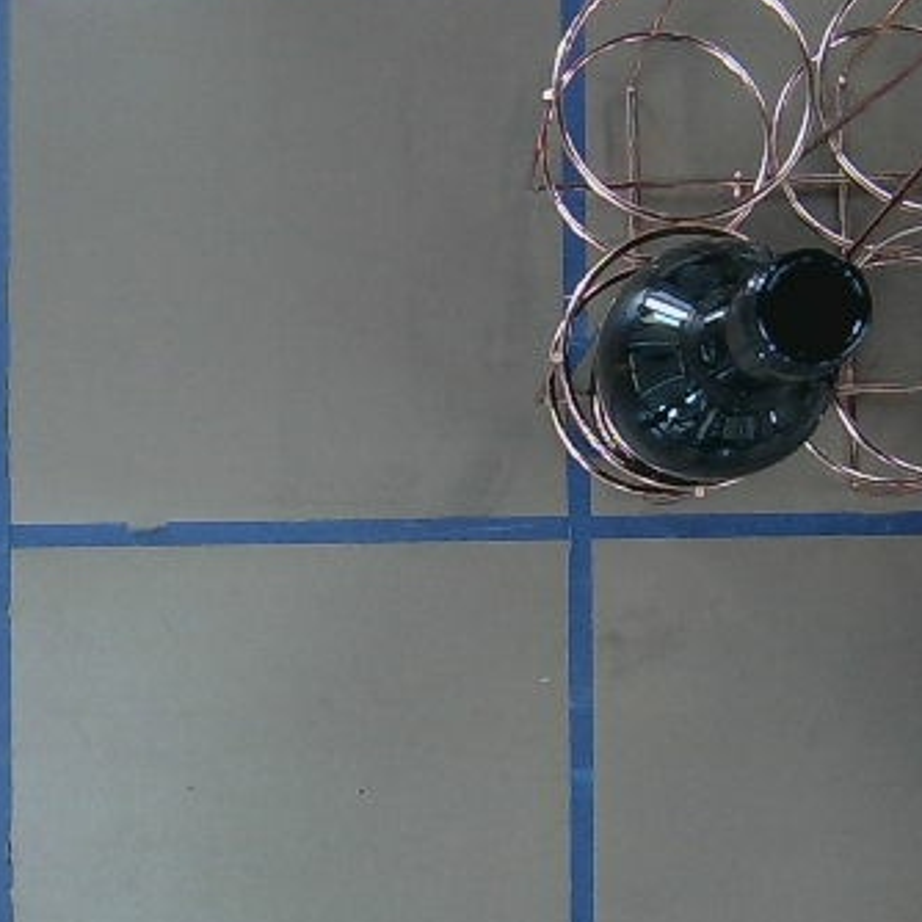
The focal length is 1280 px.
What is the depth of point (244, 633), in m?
0.537
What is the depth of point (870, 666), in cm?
53.4
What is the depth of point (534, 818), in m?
0.536
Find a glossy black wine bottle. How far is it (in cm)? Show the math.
Pixel: (699, 357)
Edges: (618, 297), (826, 405)
Span in the image = √((826 - 618)² + (405 - 297)²) = 234 px
True span ≈ 6.9 cm
Depth = focal length · true span / span in the image = 1280 · 6.9 / 234 = 37.7 cm
